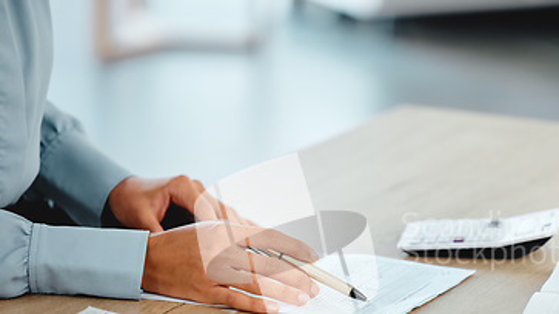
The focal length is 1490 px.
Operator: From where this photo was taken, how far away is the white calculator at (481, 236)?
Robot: 1.34 m
